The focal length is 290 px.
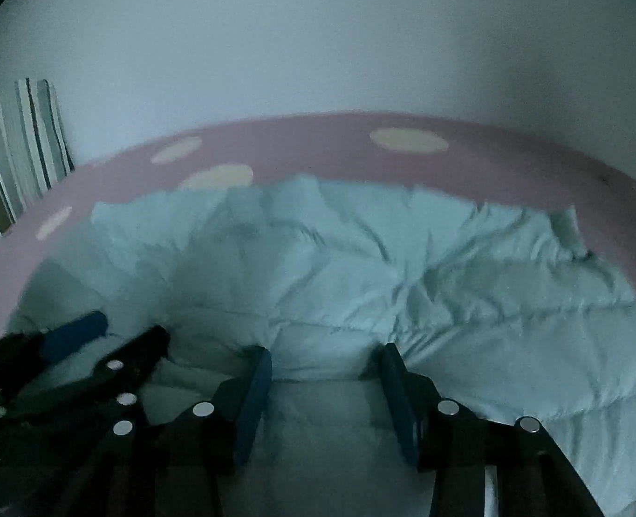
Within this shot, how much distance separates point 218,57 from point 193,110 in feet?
0.44

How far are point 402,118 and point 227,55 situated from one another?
0.36 metres

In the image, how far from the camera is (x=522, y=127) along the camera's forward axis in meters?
0.40

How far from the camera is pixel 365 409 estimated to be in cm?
9.8

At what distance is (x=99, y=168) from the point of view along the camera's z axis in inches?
20.36

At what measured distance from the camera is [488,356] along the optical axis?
0.10 meters

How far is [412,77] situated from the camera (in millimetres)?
410

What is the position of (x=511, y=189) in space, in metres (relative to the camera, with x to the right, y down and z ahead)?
(0.207, -0.078, 0.250)

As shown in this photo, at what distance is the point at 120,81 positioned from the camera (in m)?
0.48

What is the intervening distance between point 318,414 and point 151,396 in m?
0.07

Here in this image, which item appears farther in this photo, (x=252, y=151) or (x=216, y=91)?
(x=216, y=91)

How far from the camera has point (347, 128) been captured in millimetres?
404

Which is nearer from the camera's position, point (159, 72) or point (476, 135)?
point (476, 135)

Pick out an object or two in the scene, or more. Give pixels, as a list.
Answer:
- striped pillow (6, 157)

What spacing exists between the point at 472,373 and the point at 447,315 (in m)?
0.03

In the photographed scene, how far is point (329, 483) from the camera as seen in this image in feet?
0.24

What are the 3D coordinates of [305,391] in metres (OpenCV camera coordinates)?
(-0.005, 0.054, 0.108)

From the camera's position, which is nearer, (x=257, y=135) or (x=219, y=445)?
(x=219, y=445)
